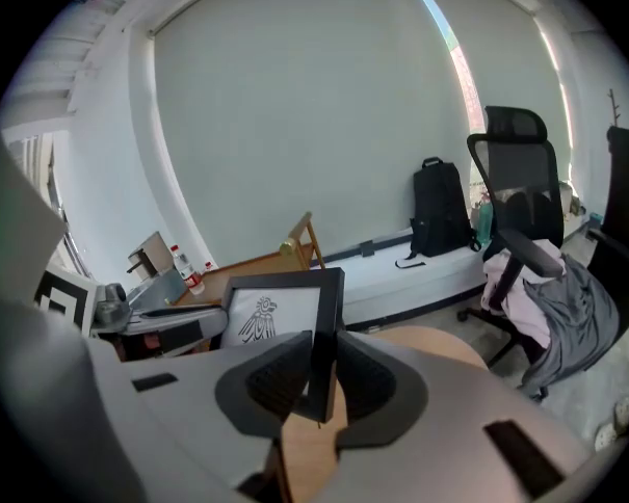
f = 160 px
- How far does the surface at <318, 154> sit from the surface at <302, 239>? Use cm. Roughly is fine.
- about 47cm
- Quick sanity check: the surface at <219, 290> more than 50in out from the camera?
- no
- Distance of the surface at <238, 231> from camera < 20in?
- no
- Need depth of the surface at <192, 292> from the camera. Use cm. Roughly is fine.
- about 62cm
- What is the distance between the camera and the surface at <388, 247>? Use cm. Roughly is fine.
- about 96cm
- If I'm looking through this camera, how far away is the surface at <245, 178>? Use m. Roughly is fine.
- about 0.77m
